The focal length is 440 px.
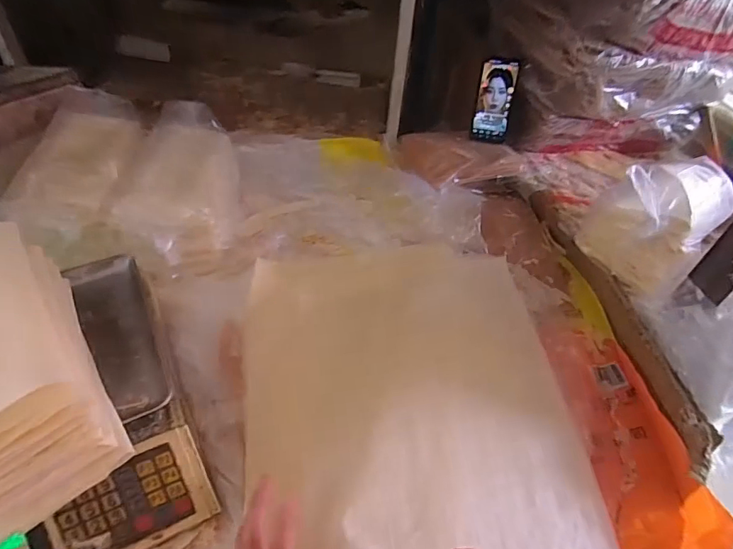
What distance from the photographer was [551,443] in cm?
47.5

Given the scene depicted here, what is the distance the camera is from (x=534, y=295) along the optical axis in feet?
2.26

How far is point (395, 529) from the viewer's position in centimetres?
37.1

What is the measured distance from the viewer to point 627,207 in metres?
0.59

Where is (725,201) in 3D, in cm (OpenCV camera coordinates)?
(53.7, -10.7, 65.9)

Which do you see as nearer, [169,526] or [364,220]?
[169,526]

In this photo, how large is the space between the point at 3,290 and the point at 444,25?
3.719ft

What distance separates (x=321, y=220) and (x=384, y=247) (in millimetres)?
128

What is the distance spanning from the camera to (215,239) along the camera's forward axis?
25.79 inches

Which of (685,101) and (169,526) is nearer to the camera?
(169,526)

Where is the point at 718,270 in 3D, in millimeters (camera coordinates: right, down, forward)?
(408, -3, 505)

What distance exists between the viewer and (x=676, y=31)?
79.6 centimetres

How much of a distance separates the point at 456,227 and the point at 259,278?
1.131ft

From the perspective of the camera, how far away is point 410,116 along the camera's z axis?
1.29 m

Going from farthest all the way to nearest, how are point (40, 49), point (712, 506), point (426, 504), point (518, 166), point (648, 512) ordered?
point (40, 49), point (518, 166), point (648, 512), point (712, 506), point (426, 504)

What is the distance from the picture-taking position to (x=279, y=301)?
2.073ft

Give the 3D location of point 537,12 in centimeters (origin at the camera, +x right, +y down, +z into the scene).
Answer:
(32.8, -49.8, 87.7)

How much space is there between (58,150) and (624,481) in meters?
0.89

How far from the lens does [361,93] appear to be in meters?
1.18

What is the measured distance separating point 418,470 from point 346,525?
0.293ft

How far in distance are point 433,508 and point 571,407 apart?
11.16 inches

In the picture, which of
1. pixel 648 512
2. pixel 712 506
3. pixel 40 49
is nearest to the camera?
pixel 712 506

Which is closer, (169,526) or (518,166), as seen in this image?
(169,526)
